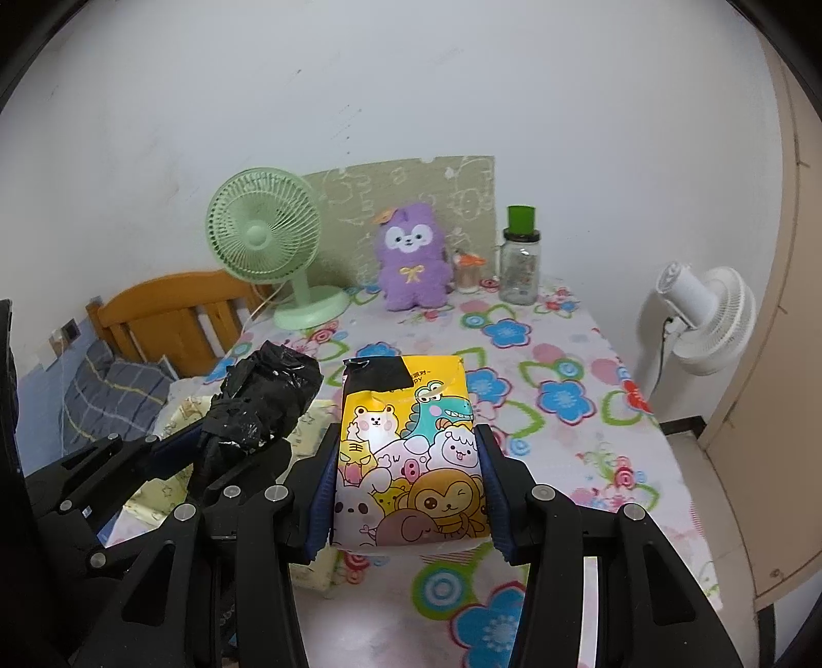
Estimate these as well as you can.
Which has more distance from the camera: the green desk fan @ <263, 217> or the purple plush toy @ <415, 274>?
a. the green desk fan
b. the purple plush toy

b. the purple plush toy

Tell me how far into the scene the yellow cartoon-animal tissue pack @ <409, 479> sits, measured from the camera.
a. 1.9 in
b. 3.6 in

b. 3.6 in

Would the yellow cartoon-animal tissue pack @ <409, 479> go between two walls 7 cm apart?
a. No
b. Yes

b. Yes

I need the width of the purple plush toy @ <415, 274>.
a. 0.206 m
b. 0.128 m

b. 0.128 m

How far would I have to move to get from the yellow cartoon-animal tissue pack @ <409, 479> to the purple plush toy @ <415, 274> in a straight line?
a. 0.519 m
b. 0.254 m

a. 0.519 m

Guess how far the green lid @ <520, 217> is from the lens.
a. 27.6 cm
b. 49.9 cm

b. 49.9 cm

